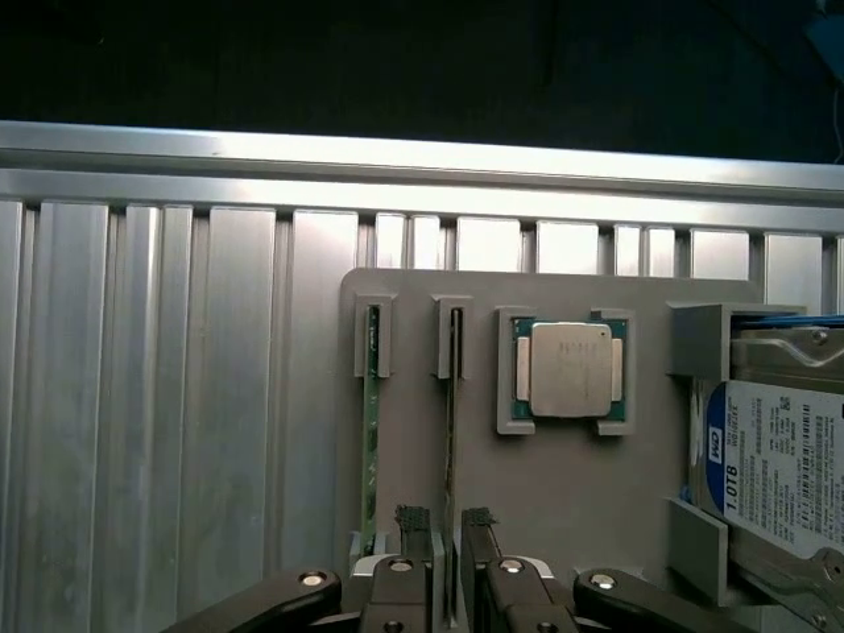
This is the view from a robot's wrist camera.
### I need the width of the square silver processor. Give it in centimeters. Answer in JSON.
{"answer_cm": 3.7}

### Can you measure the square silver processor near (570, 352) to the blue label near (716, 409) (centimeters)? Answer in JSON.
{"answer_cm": 6.6}

